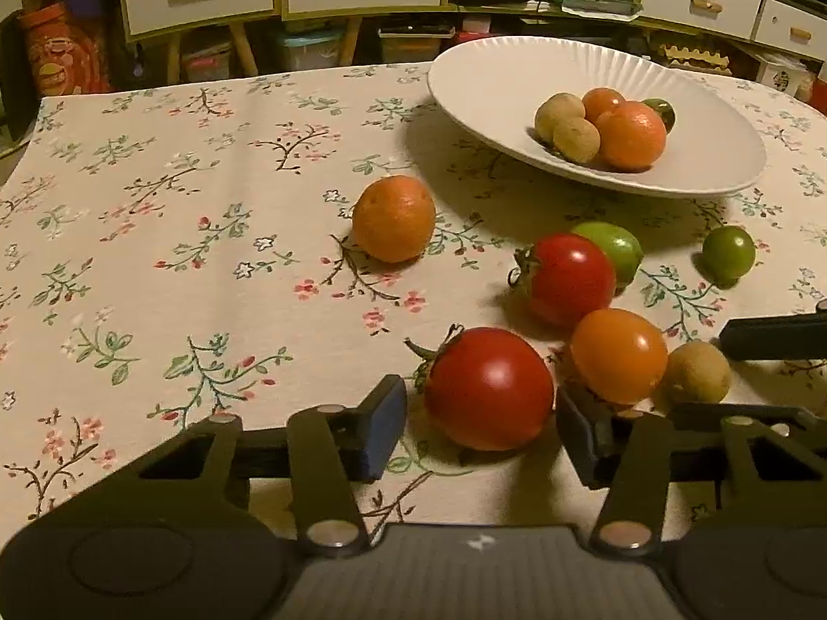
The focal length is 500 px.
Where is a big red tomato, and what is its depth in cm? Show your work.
Position in the image: (489, 388)
Endpoints: (442, 345), (535, 438)
Size in pixels = sqrt((535 - 442)^2 + (438 - 345)^2) = 132 px
True size ≈ 4.0 cm
Depth = focal length * true size / size in pixels = 500 * 4.0 / 132 = 15.2 cm
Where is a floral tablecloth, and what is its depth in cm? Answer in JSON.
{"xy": [130, 218], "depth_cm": 21.1}
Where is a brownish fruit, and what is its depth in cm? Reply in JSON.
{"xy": [697, 371], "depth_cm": 16.2}
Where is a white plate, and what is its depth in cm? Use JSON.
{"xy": [496, 85], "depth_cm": 30.9}
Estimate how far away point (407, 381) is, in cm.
17.1
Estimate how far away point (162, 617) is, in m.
0.038
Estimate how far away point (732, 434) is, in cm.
8.5
